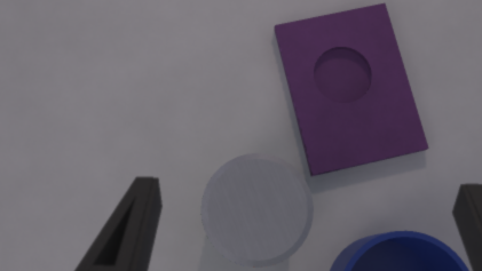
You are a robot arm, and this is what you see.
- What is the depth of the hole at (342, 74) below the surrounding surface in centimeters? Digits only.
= 0.7
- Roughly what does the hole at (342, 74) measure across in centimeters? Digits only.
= 4.9
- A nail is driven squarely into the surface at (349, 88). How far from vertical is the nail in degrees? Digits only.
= 0
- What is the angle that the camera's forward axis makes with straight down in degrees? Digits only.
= 10
